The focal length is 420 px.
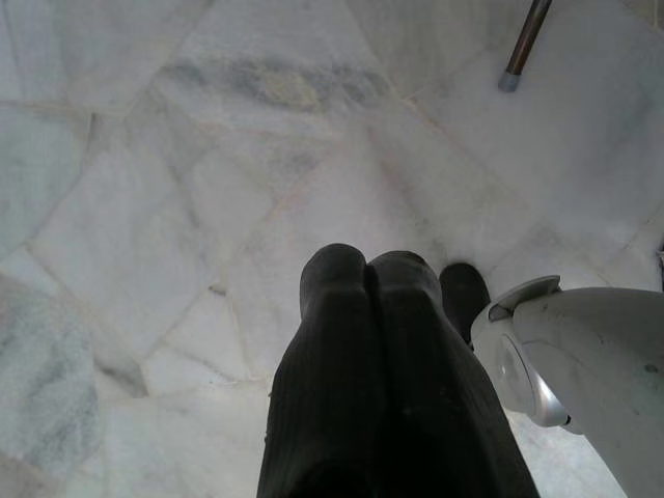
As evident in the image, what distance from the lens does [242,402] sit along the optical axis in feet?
2.274

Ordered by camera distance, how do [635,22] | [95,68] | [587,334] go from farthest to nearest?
[95,68] > [635,22] > [587,334]

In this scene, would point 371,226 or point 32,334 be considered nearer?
point 371,226

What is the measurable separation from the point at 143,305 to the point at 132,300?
0.023 metres

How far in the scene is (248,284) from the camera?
68.5 cm

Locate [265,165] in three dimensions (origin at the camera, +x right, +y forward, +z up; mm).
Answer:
(-111, 674, 127)

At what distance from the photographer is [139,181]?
0.715 m

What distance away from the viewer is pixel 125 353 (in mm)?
729

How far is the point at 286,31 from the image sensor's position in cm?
66.4

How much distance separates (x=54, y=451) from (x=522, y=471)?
935 mm

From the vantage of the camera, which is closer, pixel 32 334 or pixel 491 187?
pixel 491 187

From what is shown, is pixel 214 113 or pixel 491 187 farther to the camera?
pixel 214 113

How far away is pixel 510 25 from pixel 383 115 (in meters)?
0.217

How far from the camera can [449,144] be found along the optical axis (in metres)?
0.628

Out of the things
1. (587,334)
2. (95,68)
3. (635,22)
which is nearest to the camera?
(587,334)

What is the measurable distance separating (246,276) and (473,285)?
1.138 feet

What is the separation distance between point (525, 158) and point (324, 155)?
0.959 ft

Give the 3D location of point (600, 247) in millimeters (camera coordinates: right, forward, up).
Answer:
(372, 603, -1)

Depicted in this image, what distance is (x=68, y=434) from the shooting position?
0.755 meters

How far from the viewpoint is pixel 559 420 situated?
0.969 ft

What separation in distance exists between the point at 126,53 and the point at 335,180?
0.419 m

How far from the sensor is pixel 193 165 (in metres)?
0.696

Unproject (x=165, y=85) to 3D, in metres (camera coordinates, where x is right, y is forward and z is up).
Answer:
(-0.279, 0.703, 0.264)
